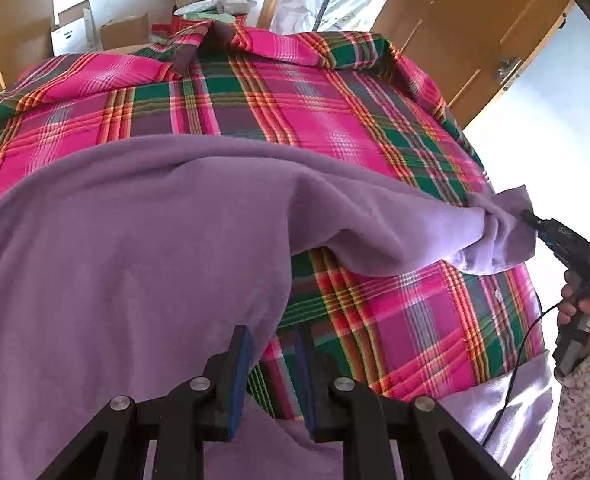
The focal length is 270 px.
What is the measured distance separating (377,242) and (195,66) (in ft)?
0.921

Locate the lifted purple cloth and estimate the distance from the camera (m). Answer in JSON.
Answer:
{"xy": [126, 262], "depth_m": 0.127}

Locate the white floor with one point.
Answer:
(554,141)

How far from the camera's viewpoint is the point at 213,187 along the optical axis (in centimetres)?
15.3

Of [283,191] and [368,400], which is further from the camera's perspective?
[283,191]

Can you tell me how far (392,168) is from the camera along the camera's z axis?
25.8 centimetres

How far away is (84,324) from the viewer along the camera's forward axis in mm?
103

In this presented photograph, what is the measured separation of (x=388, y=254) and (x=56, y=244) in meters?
0.206

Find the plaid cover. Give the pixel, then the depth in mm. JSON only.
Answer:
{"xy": [299, 102], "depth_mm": 262}

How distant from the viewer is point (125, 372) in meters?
0.104

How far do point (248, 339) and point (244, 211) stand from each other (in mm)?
74

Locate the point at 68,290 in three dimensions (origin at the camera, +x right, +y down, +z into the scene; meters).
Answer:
(-0.125, 0.025, 0.106)

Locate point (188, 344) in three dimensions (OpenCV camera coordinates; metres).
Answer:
(-0.055, 0.054, 0.121)

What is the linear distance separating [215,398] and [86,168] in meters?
0.166

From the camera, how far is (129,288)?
4.86 inches

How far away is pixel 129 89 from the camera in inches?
8.02

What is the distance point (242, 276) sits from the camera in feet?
0.463

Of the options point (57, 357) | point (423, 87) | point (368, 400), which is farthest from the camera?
point (423, 87)

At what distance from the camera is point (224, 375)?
0.078 metres

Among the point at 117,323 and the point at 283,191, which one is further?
the point at 283,191
